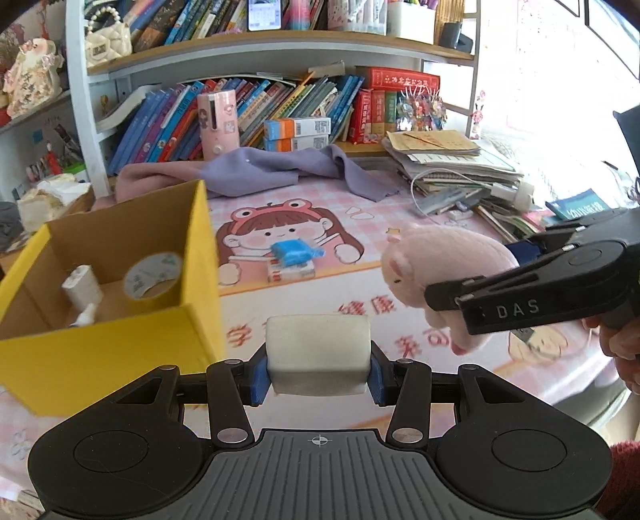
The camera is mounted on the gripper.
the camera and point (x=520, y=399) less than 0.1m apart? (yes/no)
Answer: yes
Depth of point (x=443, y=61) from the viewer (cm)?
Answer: 62.8cm
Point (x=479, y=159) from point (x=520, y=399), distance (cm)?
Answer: 57.2cm
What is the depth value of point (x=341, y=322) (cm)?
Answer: 13.1cm
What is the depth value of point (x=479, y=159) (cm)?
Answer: 50.3cm
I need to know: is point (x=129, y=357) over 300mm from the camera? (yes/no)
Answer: no
